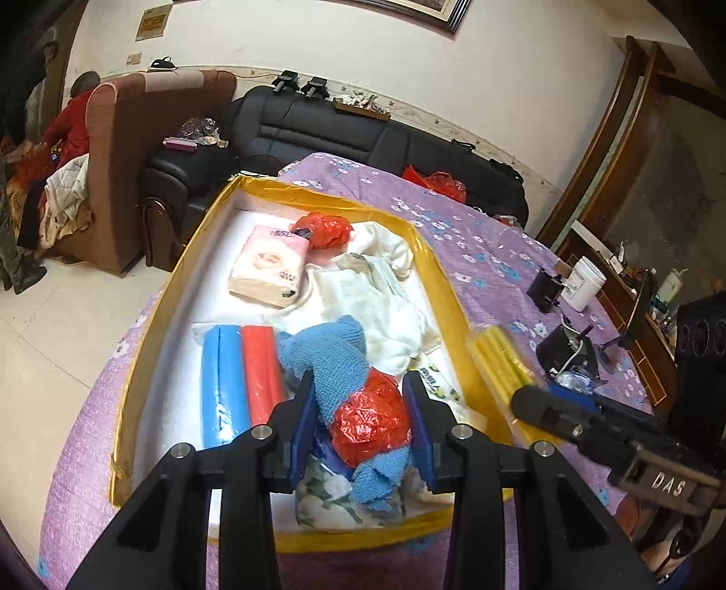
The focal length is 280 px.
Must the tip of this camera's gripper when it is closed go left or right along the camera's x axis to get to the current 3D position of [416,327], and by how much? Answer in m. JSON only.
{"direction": "right", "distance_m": 0.039}

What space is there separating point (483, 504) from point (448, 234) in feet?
1.64

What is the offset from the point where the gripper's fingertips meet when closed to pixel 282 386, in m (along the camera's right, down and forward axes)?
(-0.047, 0.013, 0.024)

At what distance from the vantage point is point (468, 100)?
127.0 cm

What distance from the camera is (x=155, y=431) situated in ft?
0.36

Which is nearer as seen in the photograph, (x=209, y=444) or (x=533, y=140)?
(x=209, y=444)

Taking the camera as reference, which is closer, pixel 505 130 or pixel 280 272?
pixel 280 272

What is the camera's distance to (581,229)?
118.5 cm

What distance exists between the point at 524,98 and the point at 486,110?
12.69 inches

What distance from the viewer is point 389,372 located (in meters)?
0.17

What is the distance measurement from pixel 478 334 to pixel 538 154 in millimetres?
2043

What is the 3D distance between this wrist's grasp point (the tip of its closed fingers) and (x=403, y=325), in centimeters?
7.5

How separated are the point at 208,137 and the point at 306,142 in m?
0.52

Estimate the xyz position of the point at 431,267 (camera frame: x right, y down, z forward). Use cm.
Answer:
(7.6, -4.1, 30.0)

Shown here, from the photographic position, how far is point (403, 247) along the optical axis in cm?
30.4

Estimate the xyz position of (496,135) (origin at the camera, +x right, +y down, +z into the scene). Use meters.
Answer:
(0.869, -1.094, 1.404)

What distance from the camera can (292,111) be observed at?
1166 millimetres

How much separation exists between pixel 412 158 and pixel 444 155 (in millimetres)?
199

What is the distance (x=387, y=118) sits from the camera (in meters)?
1.25

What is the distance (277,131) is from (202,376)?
1.48 m

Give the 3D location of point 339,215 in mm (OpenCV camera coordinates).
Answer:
(-27, -106, 316)

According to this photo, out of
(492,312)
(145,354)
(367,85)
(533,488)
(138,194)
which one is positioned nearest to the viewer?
(533,488)

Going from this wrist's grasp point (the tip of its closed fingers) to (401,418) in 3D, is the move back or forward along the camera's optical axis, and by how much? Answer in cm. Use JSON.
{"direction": "back", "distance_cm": 3.5}

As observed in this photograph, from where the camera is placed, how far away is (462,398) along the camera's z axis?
213 mm

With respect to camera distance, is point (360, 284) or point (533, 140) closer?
point (360, 284)

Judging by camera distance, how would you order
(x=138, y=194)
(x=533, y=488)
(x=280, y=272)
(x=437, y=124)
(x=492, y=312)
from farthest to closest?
1. (x=437, y=124)
2. (x=138, y=194)
3. (x=492, y=312)
4. (x=280, y=272)
5. (x=533, y=488)

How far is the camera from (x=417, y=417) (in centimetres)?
8.8
